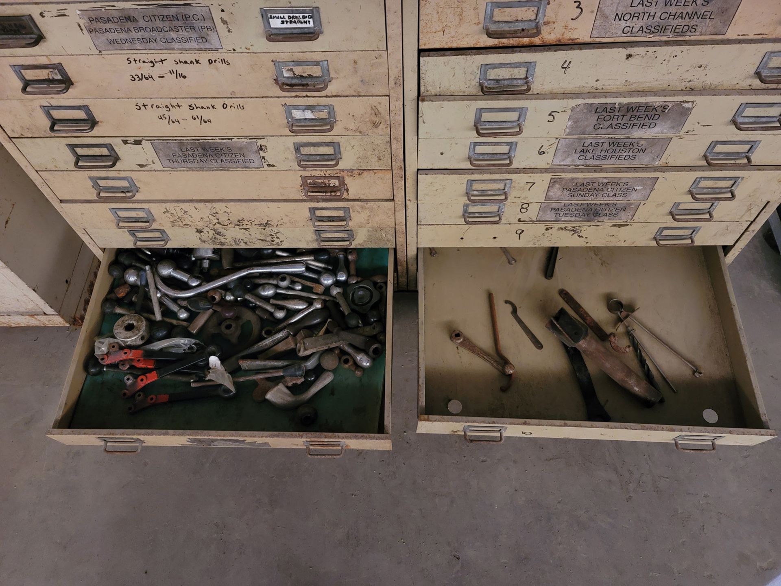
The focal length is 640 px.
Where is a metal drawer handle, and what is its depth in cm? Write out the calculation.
Position in the image: (291, 23)
Endpoints: (263, 23), (322, 24)
Apparent size = sqrt((322 - 263)**2 + (24 - 23)**2) = 59 px
Actual size ~ 6.7 cm
Depth = focal length * actual size / apparent size = 640 * 6.7 / 59 = 72.7 cm
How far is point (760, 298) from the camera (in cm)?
130.3
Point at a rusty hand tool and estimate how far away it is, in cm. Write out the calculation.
Position in the image: (601, 356)
Endpoints: (553, 316), (657, 402)
Apparent size = sqrt((657 - 553)**2 + (402 - 316)**2) = 135 px
Actual size ~ 21.3 cm
Depth = focal length * actual size / apparent size = 640 * 21.3 / 135 = 101.0 cm
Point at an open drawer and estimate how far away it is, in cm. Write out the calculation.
Position in the image: (549, 372)
Endpoints: (421, 331), (749, 362)
Apparent size = sqrt((749 - 421)**2 + (362 - 331)**2) = 329 px
Actual size ~ 54.9 cm
Depth = focal length * actual size / apparent size = 640 * 54.9 / 329 = 106.8 cm
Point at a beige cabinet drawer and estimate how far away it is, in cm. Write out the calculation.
Position in the image: (204, 154)
Endpoints: (22, 151), (388, 154)
Apparent size = sqrt((388 - 22)**2 + (154 - 151)**2) = 366 px
Actual size ~ 51.3 cm
Depth = focal length * actual size / apparent size = 640 * 51.3 / 366 = 89.7 cm
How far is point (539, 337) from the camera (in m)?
1.08
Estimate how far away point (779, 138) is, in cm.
84.4
